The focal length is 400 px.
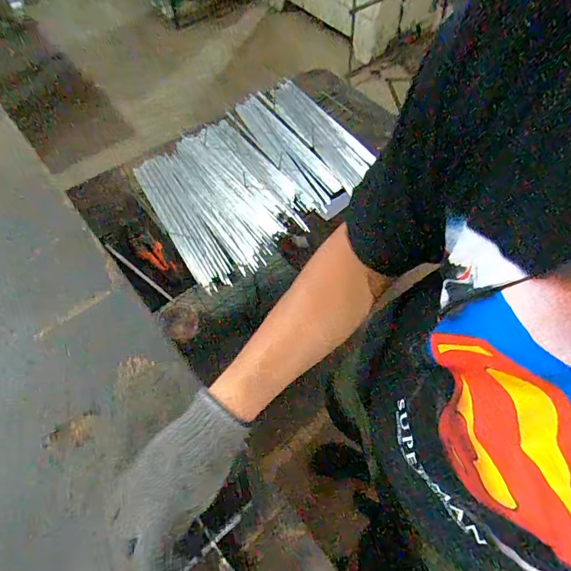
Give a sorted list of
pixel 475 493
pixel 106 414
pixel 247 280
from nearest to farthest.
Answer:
pixel 475 493 < pixel 106 414 < pixel 247 280

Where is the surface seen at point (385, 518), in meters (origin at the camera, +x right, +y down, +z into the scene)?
(0.108, 0.254, 0.430)

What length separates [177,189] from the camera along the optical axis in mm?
845

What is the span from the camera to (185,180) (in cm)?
85.5

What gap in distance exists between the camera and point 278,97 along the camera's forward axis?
94.1 cm

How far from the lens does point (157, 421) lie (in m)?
0.497

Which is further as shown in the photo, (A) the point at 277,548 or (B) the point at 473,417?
(A) the point at 277,548

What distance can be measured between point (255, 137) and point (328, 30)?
0.738m

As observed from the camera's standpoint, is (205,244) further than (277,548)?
Yes

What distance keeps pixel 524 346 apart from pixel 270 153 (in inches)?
30.45

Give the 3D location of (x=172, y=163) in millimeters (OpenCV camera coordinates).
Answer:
(-250, -270, 874)

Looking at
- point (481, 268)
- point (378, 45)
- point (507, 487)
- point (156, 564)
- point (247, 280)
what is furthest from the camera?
point (378, 45)

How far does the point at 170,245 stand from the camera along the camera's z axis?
2.623ft

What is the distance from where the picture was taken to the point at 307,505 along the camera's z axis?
0.436 metres

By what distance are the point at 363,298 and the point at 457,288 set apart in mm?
173

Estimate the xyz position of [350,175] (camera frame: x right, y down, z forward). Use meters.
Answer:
(0.147, -0.248, 0.893)

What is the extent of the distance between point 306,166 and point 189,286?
1.248 feet

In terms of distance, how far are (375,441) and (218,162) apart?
67.7 cm

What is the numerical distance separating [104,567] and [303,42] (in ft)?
4.790

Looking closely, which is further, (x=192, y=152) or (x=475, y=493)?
(x=192, y=152)

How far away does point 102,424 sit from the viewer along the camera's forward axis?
48.9 centimetres

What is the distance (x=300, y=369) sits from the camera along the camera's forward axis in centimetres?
41.9

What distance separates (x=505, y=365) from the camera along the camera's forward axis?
22.2 centimetres
